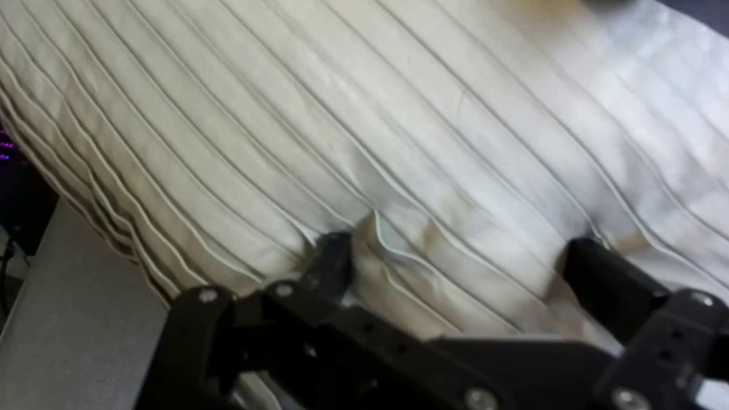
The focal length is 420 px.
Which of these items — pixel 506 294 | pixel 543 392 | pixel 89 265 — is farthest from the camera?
pixel 89 265

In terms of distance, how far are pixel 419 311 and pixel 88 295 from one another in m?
0.274

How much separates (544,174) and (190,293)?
122 millimetres

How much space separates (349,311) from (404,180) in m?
0.068

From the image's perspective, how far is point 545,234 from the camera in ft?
0.495

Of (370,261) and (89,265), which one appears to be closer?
(370,261)

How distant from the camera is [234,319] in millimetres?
105

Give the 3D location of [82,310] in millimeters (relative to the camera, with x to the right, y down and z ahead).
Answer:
(-208, 77, 305)

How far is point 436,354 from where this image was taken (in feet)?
0.259

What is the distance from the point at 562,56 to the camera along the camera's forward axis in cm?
15.5

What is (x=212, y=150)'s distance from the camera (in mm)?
165

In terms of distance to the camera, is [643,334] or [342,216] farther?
[342,216]

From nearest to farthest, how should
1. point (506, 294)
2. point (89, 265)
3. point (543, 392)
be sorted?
point (543, 392) < point (506, 294) < point (89, 265)

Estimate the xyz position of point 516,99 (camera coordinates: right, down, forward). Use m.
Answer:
(0.055, -0.039, 0.154)

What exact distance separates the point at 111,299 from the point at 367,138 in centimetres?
25.3

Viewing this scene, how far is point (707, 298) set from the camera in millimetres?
116

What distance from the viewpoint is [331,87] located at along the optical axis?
159mm

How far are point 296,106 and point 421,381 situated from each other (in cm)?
11.7

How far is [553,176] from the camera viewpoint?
150 millimetres

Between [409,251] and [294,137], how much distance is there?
2.41 inches

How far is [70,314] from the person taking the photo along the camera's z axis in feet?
1.009

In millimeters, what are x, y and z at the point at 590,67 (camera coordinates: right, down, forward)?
(82, -51, 154)

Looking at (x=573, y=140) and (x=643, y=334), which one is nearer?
(x=643, y=334)
